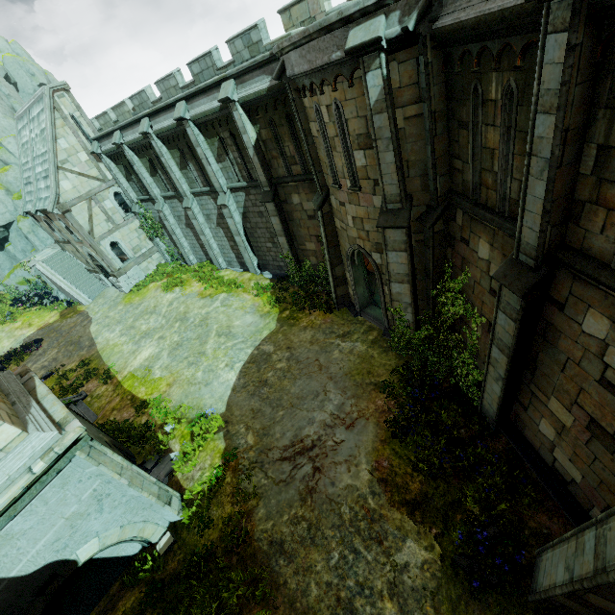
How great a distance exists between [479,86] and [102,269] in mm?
28639

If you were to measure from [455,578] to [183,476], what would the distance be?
8687mm

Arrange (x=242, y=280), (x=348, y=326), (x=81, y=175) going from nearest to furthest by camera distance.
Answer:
(x=348, y=326)
(x=242, y=280)
(x=81, y=175)

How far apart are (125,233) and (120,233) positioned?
0.35 m

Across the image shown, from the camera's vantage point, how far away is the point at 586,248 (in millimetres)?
5145

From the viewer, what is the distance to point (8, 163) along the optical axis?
2958cm

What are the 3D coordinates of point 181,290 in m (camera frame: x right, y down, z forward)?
(-8.93, -1.19, 21.73)

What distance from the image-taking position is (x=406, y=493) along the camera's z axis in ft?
28.1

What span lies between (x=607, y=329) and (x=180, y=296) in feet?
69.5

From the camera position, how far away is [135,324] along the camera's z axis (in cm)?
2091

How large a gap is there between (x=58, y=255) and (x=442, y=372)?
1302 inches

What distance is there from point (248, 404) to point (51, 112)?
75.1ft

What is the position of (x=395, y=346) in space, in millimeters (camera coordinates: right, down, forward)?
(3474, 1538, 12148)

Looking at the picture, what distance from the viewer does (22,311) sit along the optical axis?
93.2 feet

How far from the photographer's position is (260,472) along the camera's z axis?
10.1 m

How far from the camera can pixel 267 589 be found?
7754 mm

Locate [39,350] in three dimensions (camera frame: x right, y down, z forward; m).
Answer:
(-19.75, 3.15, 22.69)

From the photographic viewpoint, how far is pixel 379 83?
7285 millimetres

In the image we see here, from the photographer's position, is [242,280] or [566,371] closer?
[566,371]

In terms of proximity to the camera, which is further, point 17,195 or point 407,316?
point 17,195

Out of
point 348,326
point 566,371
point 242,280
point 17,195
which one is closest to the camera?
point 566,371

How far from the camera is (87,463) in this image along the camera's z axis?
733 cm
